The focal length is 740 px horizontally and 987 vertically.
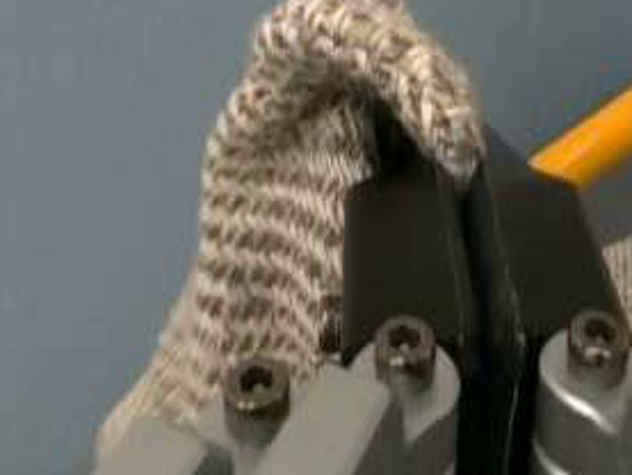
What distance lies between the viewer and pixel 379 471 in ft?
0.270

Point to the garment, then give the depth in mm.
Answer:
[311,142], 138 mm

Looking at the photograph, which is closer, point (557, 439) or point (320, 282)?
point (557, 439)

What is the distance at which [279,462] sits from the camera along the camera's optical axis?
77mm

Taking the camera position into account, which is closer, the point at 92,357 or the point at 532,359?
the point at 532,359

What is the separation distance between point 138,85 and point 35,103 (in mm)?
77

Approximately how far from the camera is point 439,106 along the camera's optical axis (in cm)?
12.3

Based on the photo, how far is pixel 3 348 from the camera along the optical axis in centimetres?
64.3

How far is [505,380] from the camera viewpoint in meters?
0.101

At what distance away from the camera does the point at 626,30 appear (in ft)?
2.550

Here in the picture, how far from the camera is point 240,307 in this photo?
144 millimetres

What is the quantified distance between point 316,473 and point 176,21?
54.9cm

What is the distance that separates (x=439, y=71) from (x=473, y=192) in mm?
17

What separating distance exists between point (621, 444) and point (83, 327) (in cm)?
62.5

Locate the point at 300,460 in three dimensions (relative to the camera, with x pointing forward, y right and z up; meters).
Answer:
(0.077, -0.001, -0.017)

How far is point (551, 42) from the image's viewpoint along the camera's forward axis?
29.15 inches

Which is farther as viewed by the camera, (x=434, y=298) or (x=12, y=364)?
(x=12, y=364)

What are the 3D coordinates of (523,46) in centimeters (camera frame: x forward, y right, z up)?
(73.1, 21.1, 14.5)
